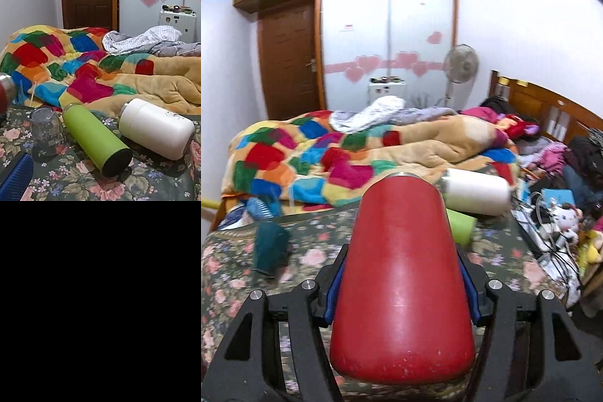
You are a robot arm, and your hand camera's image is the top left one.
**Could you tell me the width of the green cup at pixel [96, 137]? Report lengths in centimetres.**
6.2 centimetres, roughly.

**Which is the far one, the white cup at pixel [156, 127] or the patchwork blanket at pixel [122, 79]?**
The patchwork blanket is deeper.

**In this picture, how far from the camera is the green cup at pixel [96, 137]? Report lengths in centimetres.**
Around 35.2 centimetres.

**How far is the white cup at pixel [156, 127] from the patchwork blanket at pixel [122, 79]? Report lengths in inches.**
Estimated: 18.9 inches.

